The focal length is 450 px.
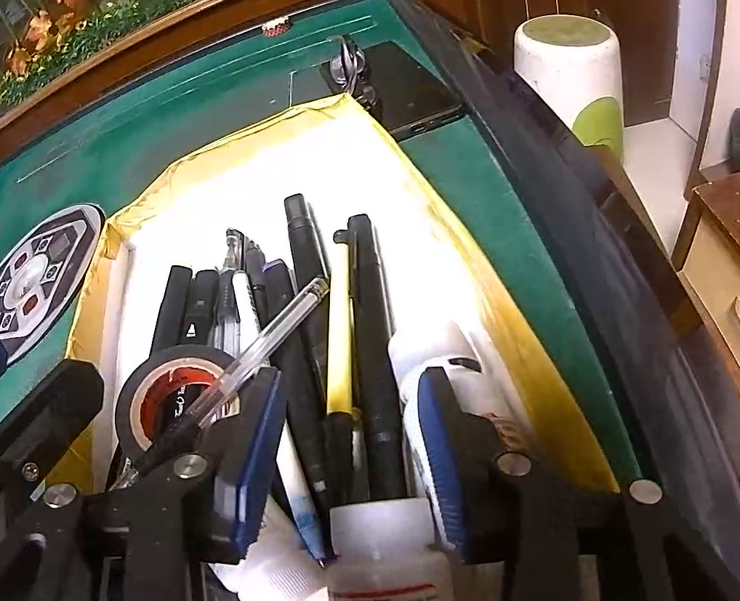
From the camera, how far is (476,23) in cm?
111.6

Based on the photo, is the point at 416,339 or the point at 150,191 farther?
the point at 150,191

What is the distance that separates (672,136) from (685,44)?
0.33m

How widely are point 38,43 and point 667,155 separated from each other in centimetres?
205.4

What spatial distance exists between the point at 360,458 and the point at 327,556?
36 mm

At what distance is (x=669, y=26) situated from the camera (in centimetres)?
97.4

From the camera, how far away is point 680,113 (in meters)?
1.17

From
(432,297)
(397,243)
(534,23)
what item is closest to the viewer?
(432,297)

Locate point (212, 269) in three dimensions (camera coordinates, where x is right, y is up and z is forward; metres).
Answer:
(-0.084, 0.015, 0.228)

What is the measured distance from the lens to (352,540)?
11.0 cm

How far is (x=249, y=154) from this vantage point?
25.4 cm

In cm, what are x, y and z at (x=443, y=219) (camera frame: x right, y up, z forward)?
(2.8, 3.0, 16.5)

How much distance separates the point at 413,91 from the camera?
0.984 ft

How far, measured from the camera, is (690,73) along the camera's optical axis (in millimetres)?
1027

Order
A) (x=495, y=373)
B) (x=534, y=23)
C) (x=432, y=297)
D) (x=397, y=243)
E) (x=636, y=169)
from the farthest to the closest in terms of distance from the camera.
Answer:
(x=636, y=169), (x=534, y=23), (x=397, y=243), (x=432, y=297), (x=495, y=373)

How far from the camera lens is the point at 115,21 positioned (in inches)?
38.70

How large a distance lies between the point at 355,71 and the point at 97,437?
1.049 ft

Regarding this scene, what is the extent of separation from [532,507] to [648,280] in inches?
5.86

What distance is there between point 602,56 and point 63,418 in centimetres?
109.3

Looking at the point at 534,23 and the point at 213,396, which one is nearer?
the point at 213,396

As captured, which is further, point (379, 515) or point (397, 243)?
point (397, 243)

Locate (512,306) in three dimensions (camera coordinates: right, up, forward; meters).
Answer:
(0.043, -0.002, 0.129)

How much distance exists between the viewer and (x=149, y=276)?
0.25 metres
